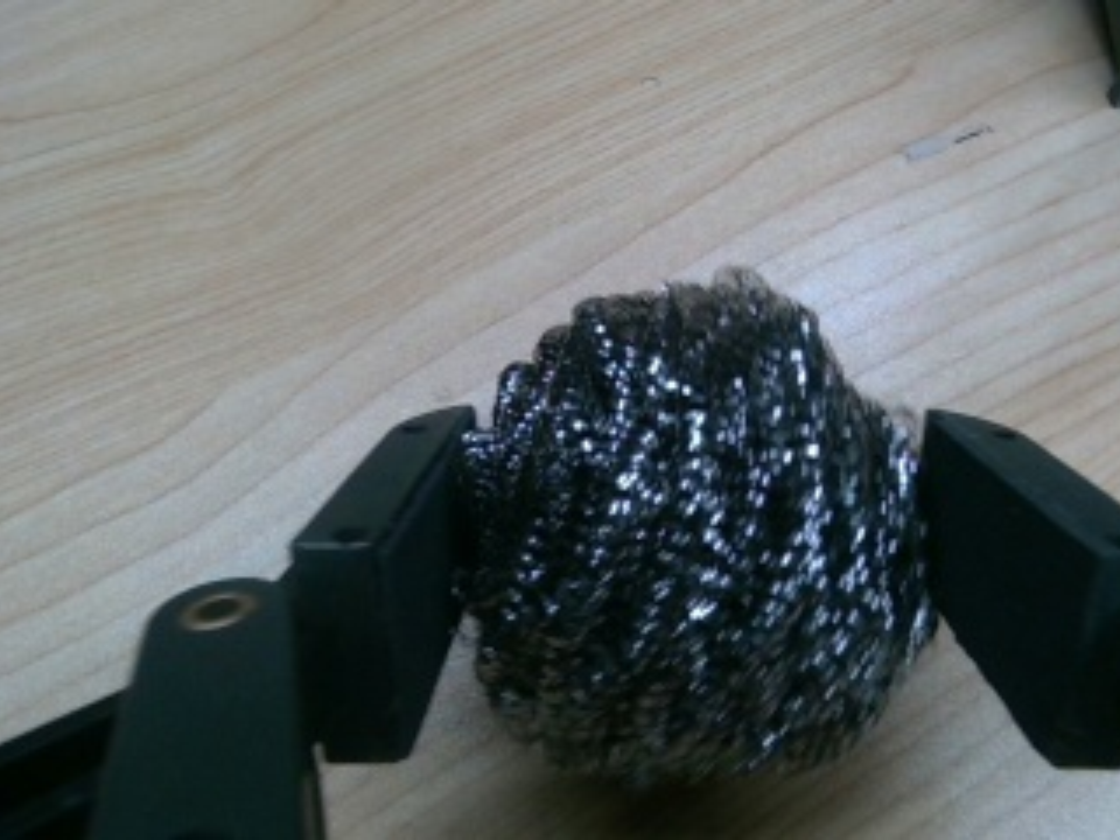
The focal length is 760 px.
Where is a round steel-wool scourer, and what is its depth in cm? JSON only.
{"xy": [694, 600], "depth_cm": 7.2}
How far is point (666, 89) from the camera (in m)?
0.16
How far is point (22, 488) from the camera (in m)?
0.13
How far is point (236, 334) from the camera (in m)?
0.14
